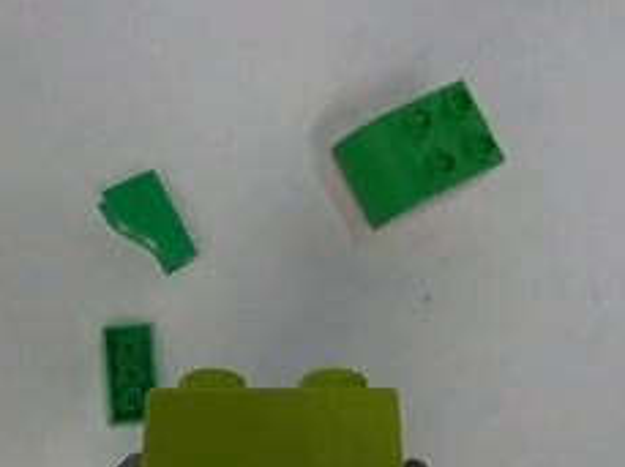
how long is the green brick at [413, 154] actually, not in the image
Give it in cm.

5.0

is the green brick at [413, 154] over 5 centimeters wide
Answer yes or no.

no

